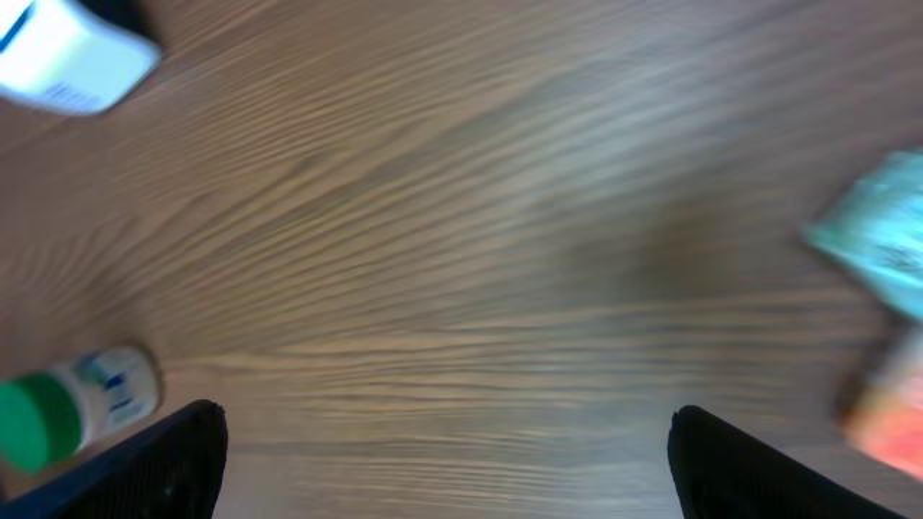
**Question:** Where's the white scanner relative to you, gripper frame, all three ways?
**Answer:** 23.4 cm left, 7.0 cm up and 23.8 cm forward, relative to the hand.

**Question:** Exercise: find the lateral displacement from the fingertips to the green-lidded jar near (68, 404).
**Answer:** That's 27.2 cm left.

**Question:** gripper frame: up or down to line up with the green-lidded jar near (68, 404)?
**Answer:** To aim directly at the green-lidded jar near (68, 404), the end effector must shift, in its own frame, down.

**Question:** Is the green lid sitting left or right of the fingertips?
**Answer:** That's left.

